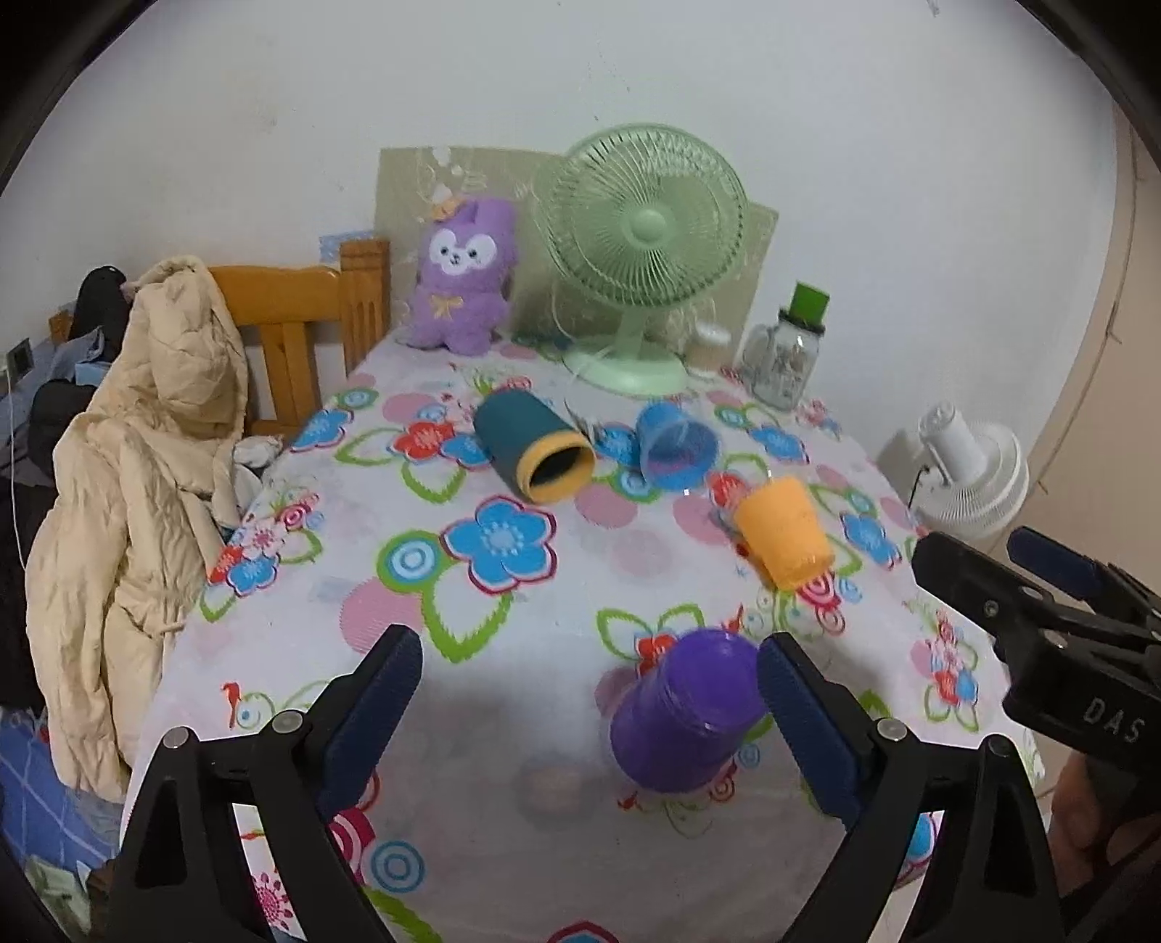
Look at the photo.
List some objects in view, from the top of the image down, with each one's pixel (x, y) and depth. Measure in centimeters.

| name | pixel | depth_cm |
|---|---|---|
| green electric fan | [644, 220] | 36.5 |
| purple plush toy | [467, 258] | 49.3 |
| wooden chair | [281, 303] | 51.9 |
| glass jar | [784, 363] | 56.0 |
| blue plastic cup | [678, 450] | 42.7 |
| orange cup | [777, 521] | 31.3 |
| purple cup | [677, 727] | 16.5 |

